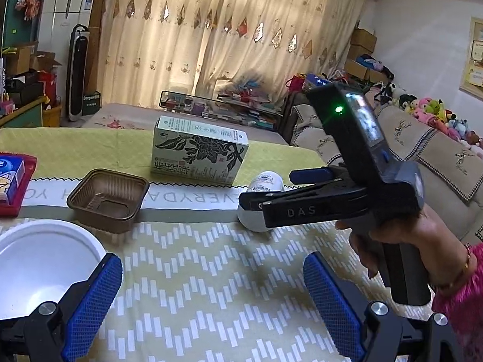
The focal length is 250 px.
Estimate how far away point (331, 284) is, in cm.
8.4
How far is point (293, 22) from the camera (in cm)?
220.0
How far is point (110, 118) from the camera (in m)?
1.925
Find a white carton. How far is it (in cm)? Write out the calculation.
Location: (188, 148)
Opposite edges: (153, 141), (244, 158)
Apparent size = sqrt((244 - 153)^2 + (158 - 141)^2) = 93 px
True size: about 11.7 cm
Distance from the camera = focal length * true size / apparent size = 250 * 11.7 / 93 = 31.5 cm
